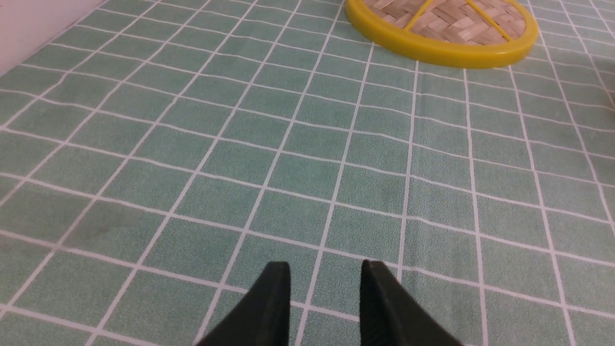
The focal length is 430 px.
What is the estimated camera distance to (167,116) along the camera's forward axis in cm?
34.3

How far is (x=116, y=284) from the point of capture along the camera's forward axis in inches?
9.21

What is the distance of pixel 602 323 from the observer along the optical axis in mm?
253

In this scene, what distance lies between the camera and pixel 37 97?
1.119ft

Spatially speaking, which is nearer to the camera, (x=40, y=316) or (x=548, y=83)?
(x=40, y=316)

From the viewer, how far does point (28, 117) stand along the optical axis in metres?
0.324

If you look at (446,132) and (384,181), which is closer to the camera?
(384,181)

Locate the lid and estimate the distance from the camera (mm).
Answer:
(442, 28), 472 mm

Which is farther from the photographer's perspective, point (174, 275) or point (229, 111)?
point (229, 111)

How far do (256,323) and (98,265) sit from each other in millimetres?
191

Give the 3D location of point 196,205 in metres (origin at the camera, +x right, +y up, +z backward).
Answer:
(-0.074, -0.018, -0.280)

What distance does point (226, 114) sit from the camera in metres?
0.353

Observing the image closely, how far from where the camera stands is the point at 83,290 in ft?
0.753

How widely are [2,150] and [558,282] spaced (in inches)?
14.71

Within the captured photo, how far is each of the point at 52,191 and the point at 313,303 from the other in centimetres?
18.0

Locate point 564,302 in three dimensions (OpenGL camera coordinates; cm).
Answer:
(15.1, -7.4, -26.0)

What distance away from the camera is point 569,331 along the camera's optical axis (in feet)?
0.808

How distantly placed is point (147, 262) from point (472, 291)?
189 millimetres
